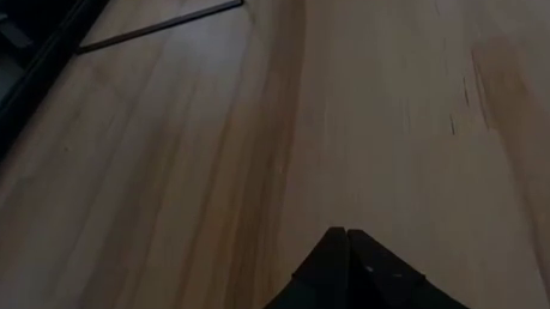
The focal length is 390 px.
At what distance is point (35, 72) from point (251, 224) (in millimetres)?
327

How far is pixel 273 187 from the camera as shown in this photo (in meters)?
0.218

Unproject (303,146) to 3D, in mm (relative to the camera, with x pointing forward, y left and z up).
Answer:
(229, -17, 4)

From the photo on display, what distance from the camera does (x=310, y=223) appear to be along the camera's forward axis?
0.193 m

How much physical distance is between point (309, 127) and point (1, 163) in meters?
0.279

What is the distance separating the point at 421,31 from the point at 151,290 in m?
0.228

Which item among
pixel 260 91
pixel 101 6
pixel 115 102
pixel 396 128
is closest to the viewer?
pixel 396 128

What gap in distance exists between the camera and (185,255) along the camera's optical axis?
0.211 meters

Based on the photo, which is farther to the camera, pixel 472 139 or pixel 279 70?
pixel 279 70

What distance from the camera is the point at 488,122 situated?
189mm

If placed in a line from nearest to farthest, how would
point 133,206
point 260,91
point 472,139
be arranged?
point 472,139 → point 133,206 → point 260,91

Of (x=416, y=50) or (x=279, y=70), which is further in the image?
(x=279, y=70)

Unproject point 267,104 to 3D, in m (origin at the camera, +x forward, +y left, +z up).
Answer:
(0.267, 0.004, 0.033)

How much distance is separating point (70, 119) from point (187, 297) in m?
0.235

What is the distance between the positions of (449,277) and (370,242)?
80 millimetres

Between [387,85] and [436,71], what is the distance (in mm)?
30

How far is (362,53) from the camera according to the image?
26.3 centimetres

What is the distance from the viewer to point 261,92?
27.8 centimetres

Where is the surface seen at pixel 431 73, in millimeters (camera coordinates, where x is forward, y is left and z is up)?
(226, -94, 48)

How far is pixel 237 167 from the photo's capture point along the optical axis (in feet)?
0.786

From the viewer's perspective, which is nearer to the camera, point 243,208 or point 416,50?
point 243,208

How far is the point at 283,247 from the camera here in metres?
0.191

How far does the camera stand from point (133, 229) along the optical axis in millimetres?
240
